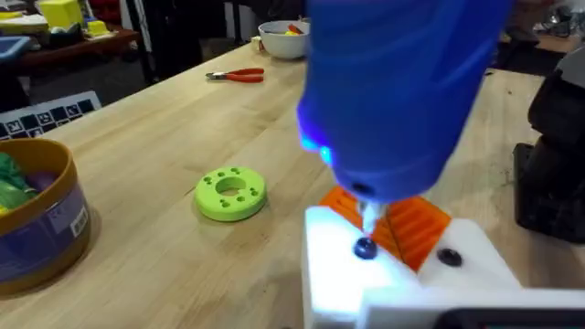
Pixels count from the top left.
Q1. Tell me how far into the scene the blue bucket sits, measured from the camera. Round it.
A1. Around 29 cm

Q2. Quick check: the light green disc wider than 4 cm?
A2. Yes

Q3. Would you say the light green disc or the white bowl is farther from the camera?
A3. The white bowl

